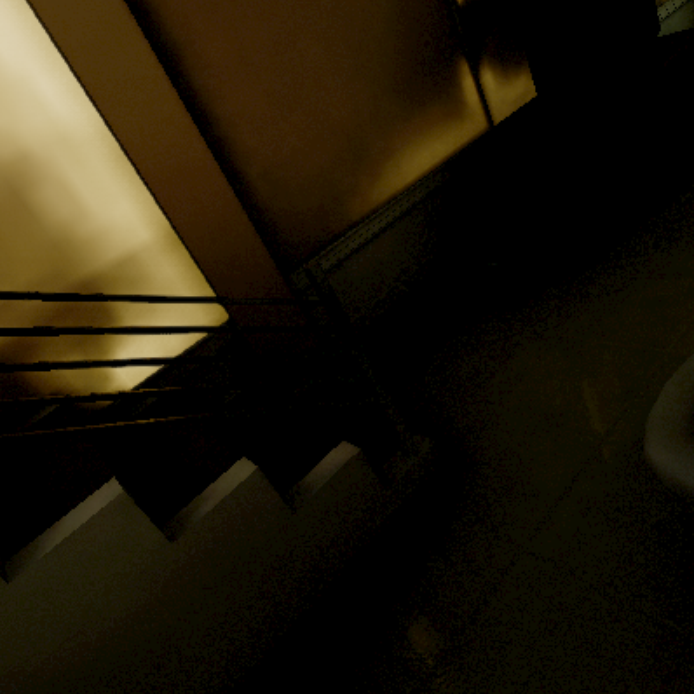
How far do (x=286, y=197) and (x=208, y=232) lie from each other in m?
0.44

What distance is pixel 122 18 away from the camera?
2080 millimetres

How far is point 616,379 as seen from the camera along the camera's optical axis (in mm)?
2156

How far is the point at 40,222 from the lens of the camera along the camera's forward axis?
82.7 inches

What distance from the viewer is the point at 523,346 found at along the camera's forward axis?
2.60 meters

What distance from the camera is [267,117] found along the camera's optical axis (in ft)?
8.23

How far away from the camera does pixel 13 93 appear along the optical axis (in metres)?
1.98

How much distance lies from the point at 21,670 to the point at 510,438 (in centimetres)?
164

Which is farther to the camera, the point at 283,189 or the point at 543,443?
the point at 283,189

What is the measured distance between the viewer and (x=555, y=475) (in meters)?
1.93

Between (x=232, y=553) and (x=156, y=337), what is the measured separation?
3.63ft

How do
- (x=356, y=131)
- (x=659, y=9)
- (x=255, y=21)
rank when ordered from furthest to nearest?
(x=659, y=9) → (x=356, y=131) → (x=255, y=21)

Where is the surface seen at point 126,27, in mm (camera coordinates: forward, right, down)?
(2090, -822, -1208)

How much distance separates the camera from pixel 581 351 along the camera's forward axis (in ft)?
7.81

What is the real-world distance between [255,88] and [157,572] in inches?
77.8

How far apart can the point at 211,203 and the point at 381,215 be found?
93 cm

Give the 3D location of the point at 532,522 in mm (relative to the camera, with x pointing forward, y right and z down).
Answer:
(1824, 614, 568)

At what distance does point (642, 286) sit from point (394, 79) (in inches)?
64.4

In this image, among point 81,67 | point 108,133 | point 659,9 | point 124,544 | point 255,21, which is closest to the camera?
point 124,544

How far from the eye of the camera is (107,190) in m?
2.20

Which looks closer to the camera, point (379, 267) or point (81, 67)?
point (81, 67)

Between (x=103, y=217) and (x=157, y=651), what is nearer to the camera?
(x=157, y=651)

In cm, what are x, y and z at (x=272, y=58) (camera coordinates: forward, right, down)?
(247, -33, -131)
